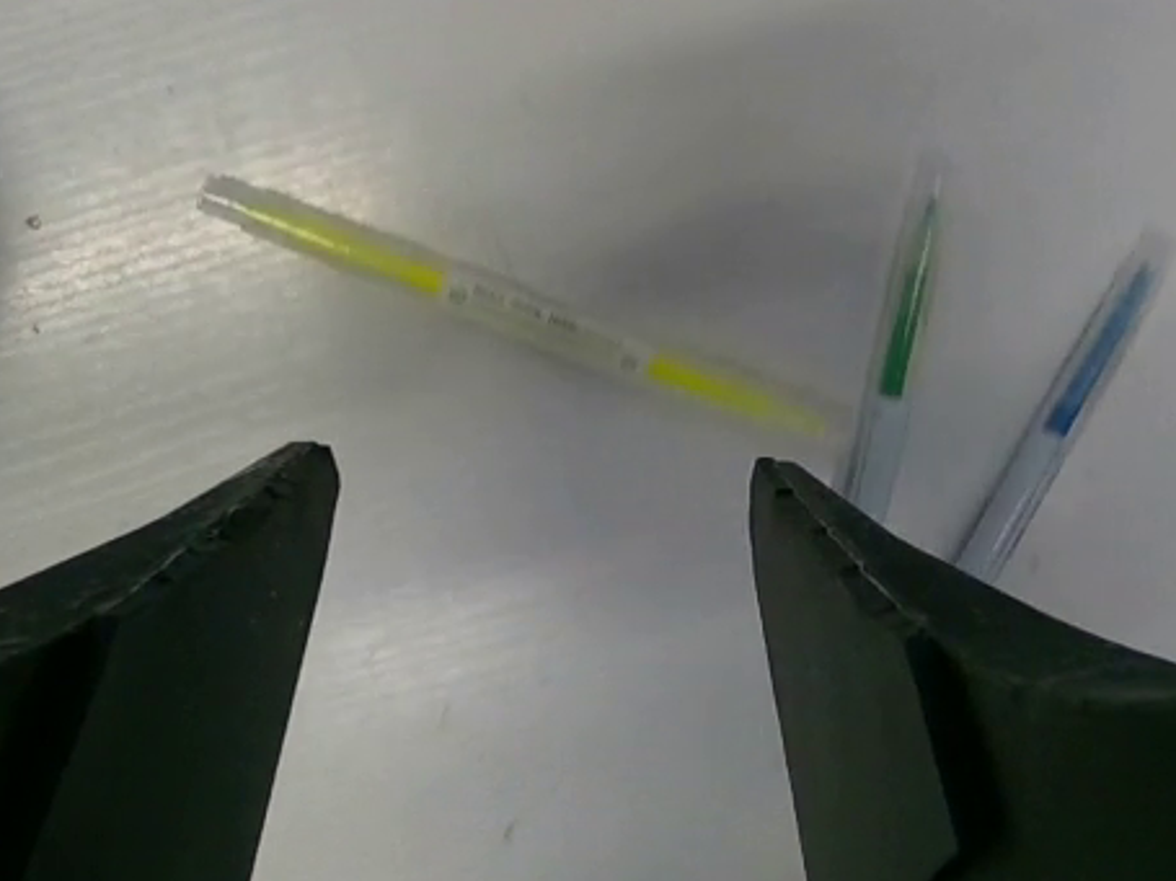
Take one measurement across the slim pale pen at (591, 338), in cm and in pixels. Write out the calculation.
True size ≈ 15.4 cm
Opposite edges: (203, 194), (847, 433)
Size in pixels = √((847 - 203)² + (433 - 194)²) = 687 px
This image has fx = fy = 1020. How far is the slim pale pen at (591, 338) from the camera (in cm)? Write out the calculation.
Depth = focal length · true size / size in pixels = 1020 · 15.4 / 687 = 22.9 cm
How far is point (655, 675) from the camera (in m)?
0.24
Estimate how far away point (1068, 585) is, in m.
0.25
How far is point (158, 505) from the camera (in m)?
0.23
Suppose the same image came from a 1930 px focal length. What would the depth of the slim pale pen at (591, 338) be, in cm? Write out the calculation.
Depth = focal length · true size / size in pixels = 1930 · 15.4 / 687 = 43.3 cm
